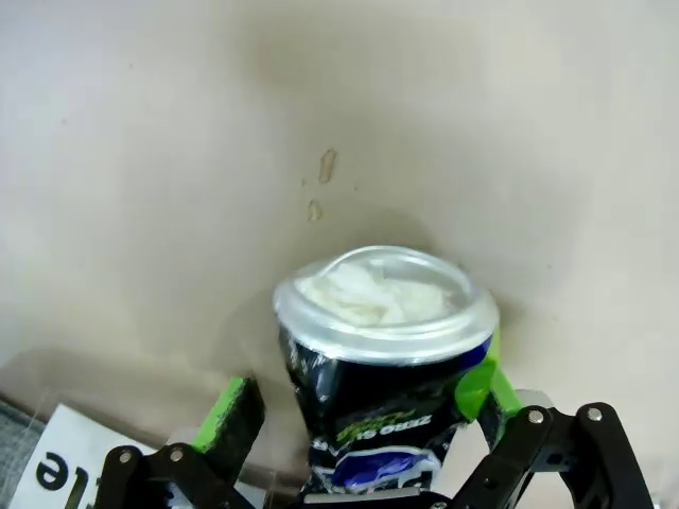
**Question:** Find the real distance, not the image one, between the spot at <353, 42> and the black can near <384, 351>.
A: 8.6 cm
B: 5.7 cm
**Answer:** A: 8.6 cm

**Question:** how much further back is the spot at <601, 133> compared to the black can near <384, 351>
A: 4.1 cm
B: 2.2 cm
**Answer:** B: 2.2 cm

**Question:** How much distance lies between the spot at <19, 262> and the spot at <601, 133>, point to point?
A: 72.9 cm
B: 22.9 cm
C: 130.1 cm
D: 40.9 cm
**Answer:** B: 22.9 cm

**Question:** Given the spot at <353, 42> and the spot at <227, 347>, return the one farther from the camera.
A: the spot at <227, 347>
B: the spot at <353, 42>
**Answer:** A: the spot at <227, 347>

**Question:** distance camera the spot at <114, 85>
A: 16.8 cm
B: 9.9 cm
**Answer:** B: 9.9 cm

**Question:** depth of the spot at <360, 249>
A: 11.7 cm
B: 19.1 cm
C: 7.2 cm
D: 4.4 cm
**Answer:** A: 11.7 cm

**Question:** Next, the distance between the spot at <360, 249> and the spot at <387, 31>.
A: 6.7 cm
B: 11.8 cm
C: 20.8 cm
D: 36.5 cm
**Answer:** A: 6.7 cm

